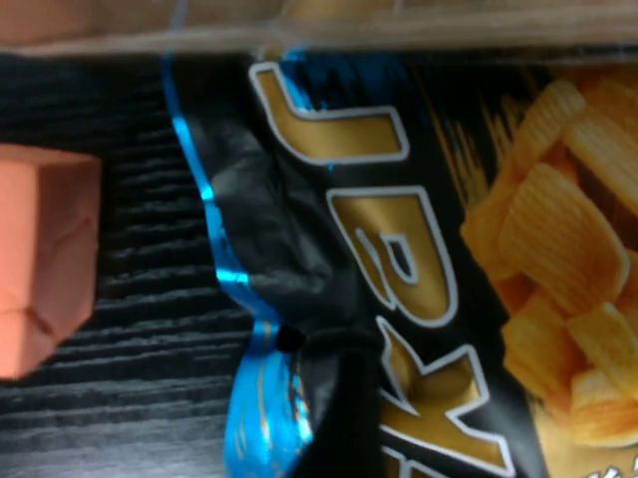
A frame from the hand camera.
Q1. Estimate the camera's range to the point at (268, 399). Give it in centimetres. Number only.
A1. 13.3

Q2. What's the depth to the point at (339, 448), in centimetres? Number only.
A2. 7.9

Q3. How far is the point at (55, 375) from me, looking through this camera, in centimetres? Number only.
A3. 14.7

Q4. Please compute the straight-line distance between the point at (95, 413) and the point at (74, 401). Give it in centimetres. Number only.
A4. 0.6

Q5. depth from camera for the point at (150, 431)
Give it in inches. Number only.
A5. 5.9

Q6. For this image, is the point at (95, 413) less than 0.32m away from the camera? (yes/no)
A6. yes

